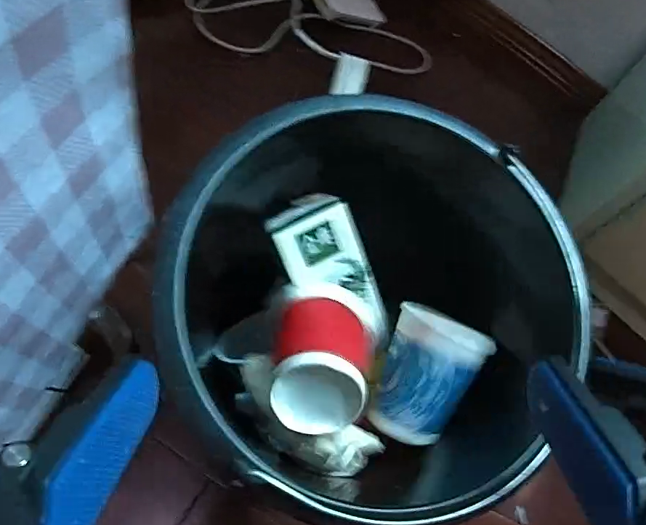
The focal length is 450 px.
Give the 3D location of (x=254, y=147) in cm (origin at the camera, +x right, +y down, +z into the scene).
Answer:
(-3.6, -6.0, 22.8)

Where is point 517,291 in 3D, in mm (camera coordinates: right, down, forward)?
(131, 21, 281)

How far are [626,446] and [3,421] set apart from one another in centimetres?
24.4

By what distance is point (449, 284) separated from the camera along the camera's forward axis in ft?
1.11

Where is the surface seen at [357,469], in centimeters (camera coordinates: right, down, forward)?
(2.1, 13.1, 25.9)

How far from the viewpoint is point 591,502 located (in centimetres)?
7.1

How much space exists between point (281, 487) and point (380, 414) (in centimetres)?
12.8

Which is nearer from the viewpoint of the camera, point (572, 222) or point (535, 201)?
point (535, 201)

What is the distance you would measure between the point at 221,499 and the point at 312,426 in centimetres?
19.0

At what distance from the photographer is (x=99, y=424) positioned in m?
0.08

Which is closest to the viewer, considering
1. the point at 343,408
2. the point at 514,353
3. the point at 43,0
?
the point at 43,0

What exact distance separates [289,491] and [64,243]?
0.417 ft

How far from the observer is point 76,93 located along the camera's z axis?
0.336 feet

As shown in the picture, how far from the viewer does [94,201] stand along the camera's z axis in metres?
0.15

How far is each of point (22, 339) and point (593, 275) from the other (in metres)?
0.60

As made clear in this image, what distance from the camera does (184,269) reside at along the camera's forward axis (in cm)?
19.5

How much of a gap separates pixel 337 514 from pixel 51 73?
7.14 inches

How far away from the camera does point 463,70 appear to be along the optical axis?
65.3cm

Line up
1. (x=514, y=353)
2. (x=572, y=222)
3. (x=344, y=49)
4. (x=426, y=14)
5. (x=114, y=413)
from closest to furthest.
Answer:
(x=114, y=413)
(x=514, y=353)
(x=572, y=222)
(x=344, y=49)
(x=426, y=14)

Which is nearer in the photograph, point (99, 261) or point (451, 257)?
point (99, 261)

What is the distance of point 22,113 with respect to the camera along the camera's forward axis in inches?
3.46

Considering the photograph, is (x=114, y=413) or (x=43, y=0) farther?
(x=114, y=413)

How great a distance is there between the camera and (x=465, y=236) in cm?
30.8
